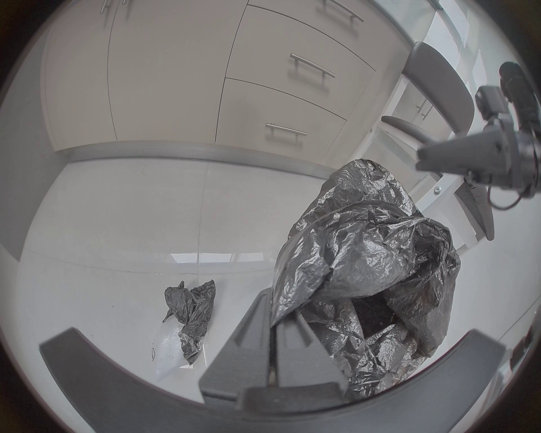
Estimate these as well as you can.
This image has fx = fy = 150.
> Pick the nearer of the spot at pixel 150,300 and the spot at pixel 186,211. Answer in a sentence.
Between the spot at pixel 150,300 and the spot at pixel 186,211, the one closer to the camera is the spot at pixel 150,300.
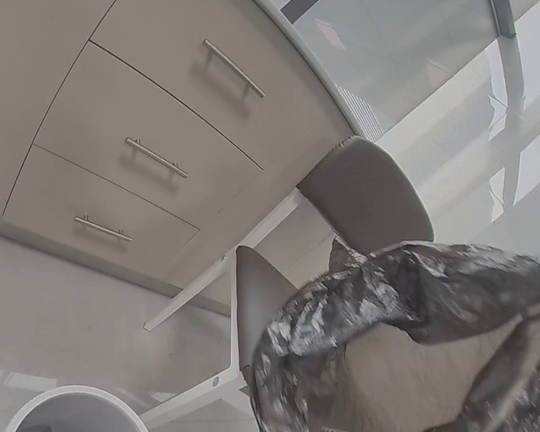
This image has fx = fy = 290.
> Pick the nearer of the spot at pixel 49,220 and the spot at pixel 351,59. Answer in a sentence.
Between the spot at pixel 49,220 and the spot at pixel 351,59, the one closer to the camera is the spot at pixel 49,220.
